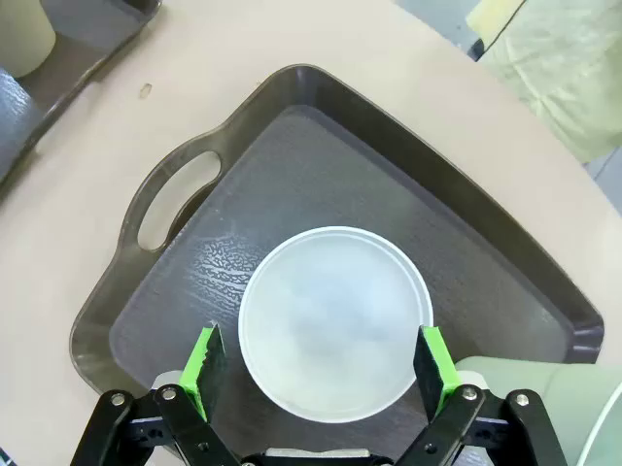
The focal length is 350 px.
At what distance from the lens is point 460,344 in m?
0.251

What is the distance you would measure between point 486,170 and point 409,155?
0.286 feet

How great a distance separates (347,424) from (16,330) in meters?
0.282

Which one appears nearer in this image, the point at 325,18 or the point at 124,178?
the point at 124,178

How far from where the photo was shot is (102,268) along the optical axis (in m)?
0.234

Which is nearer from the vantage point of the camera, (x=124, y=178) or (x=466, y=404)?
(x=466, y=404)

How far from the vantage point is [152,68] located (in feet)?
0.860

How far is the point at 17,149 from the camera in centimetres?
23.1

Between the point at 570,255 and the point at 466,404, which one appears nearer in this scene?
the point at 466,404

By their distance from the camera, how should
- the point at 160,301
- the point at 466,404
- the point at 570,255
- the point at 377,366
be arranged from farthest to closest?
the point at 570,255, the point at 160,301, the point at 377,366, the point at 466,404

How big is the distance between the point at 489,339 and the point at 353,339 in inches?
4.76

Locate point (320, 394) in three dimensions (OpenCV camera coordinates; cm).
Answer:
(0.5, 9.1, 19.4)

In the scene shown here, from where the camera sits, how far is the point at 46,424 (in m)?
0.205

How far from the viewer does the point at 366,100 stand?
9.70 inches

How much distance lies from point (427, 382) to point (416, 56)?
0.981ft

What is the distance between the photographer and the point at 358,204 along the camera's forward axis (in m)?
0.259

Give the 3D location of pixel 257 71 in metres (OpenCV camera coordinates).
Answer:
(-0.046, -0.145, 0.273)

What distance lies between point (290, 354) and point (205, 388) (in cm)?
10.8

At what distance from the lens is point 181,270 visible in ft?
0.777

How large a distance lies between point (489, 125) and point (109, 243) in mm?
349

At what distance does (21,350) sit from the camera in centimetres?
21.2

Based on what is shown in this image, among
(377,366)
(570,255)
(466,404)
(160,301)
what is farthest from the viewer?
(570,255)

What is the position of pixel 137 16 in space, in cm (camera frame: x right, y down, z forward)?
(-17.0, -22.0, 26.4)
